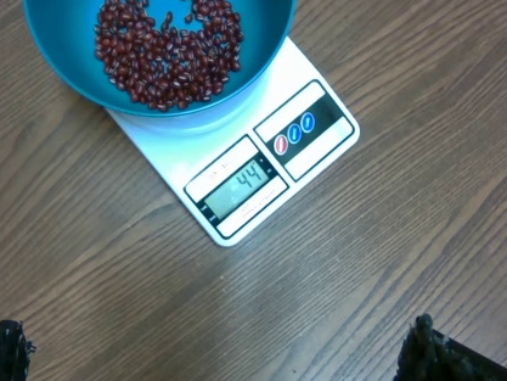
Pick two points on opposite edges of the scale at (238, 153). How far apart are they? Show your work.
Real span ~ 15.1 cm
Edge pixels: (167, 182), (310, 63)
Span in the image = sqrt((310 - 167)**2 + (182 - 63)**2) = 186 px
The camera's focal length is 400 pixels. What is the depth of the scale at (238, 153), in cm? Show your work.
Distance from the camera = focal length * real span / span in the image = 400 * 15.1 / 186 = 32.5 cm
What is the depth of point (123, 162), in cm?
33.2
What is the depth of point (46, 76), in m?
0.336
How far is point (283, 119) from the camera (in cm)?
31.8
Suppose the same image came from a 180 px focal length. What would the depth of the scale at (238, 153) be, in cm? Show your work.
Distance from the camera = focal length * real span / span in the image = 180 * 15.1 / 186 = 14.6 cm
